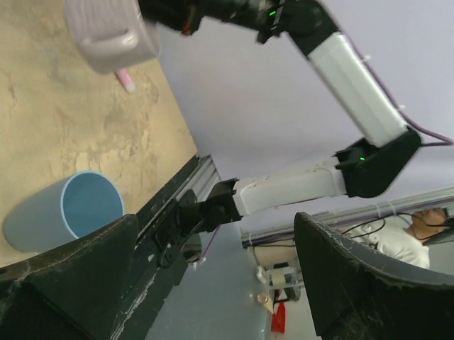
After a pan to centre the blue cup that goes twice as far as needed, on which side of centre does the blue cup end up, left or right?
A) left B) right
Answer: B)
If a pan meant to centre the blue cup went the wrong way, which edge of the view would the blue cup drift toward, right or left?
A) left B) right
Answer: A)
Where would you grab the white mug, its right or left side, to pull it out toward the nearest side edge of the image?
A) right B) left
Answer: B)
